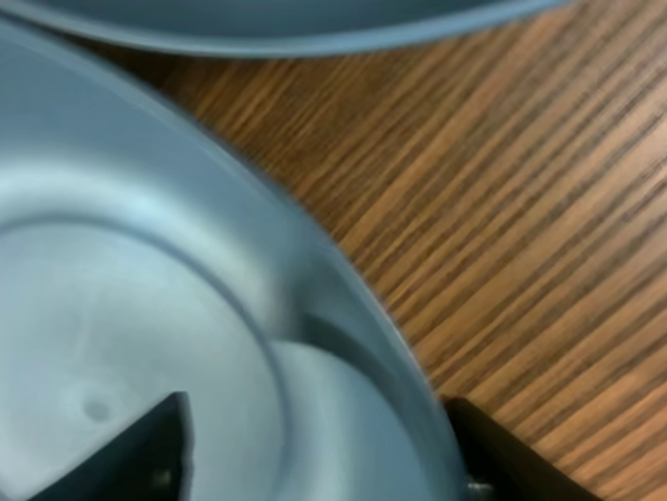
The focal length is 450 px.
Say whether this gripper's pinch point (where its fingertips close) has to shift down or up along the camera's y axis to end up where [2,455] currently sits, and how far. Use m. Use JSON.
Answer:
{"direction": "down", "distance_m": 0.028}

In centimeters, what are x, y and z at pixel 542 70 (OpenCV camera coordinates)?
(4.3, -3.7, 9.2)

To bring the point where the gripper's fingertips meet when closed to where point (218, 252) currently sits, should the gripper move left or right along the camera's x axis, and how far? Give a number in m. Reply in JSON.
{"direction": "left", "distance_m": 0.025}

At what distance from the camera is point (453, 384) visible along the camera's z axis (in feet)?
0.377

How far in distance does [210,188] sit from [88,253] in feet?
0.123

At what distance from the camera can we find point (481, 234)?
10.3cm

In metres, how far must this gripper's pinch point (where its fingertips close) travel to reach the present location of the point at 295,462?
0.033

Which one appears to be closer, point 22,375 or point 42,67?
point 42,67

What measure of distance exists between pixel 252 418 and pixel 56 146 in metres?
0.082

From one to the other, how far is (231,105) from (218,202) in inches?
0.88

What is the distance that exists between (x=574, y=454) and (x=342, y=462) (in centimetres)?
6.0

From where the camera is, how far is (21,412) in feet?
0.421

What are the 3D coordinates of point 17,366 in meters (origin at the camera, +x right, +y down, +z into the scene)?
(-0.088, 0.033, 0.124)

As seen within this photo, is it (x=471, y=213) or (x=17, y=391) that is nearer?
(x=471, y=213)

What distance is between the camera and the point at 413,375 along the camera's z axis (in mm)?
111

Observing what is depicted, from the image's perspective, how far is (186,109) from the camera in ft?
0.341

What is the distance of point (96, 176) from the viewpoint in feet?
0.341

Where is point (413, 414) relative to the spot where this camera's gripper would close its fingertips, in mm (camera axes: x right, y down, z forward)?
(21, 4, 12)

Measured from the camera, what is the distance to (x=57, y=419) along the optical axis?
127 mm

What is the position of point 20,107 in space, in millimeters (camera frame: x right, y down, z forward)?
(-72, -33, 101)

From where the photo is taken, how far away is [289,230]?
103 millimetres

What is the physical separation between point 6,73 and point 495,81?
0.352 ft

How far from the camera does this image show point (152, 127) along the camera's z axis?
9.9cm

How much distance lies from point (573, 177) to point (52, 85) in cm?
11.6
